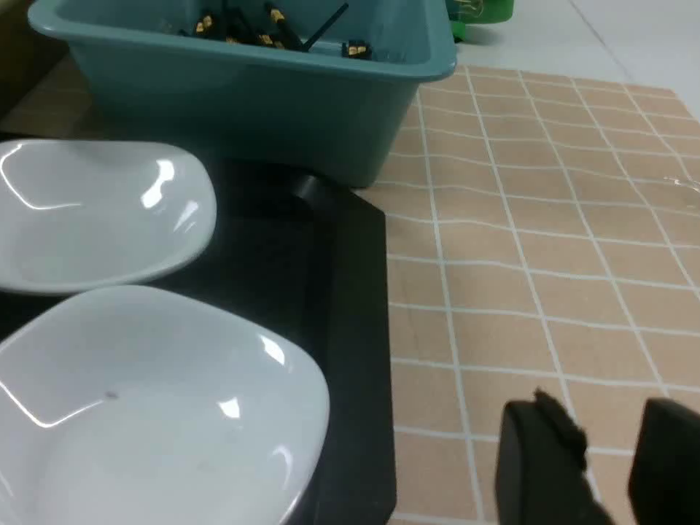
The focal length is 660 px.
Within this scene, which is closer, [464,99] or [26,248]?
[26,248]

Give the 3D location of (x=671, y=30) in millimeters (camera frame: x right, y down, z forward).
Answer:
(442, -318, 920)

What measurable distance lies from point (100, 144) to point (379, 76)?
6.68 inches

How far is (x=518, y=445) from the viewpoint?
0.094 metres

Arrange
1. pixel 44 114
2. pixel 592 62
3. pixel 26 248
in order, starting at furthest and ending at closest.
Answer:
pixel 592 62
pixel 44 114
pixel 26 248

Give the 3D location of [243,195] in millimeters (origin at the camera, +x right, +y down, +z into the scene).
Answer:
(-69, -44, 432)

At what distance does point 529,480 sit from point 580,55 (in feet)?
2.612

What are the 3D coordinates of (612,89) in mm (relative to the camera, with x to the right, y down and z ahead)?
(278, -183, 707)

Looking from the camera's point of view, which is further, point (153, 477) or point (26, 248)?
point (26, 248)

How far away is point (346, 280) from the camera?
0.327 m

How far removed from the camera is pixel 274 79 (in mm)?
397

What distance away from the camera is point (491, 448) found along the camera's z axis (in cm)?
30.6

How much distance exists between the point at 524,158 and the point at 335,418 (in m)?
0.359

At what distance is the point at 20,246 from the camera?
1.160 feet

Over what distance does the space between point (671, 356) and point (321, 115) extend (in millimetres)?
251

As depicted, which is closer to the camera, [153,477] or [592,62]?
[153,477]

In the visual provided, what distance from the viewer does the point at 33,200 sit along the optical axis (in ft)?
1.233

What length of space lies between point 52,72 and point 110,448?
404 mm

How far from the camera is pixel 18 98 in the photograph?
50.7cm

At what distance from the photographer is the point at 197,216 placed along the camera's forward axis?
37.3cm

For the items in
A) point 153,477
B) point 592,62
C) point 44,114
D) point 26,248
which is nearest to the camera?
point 153,477

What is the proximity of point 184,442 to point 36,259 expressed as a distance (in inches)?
5.73

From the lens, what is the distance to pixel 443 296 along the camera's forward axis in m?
0.389
